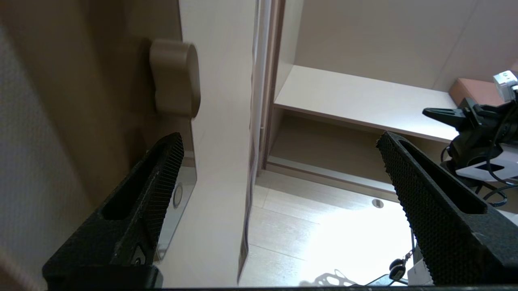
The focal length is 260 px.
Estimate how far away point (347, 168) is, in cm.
136.5
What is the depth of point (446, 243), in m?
0.08
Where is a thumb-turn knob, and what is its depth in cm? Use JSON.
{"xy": [175, 76], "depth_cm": 11.2}
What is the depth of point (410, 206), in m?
0.10
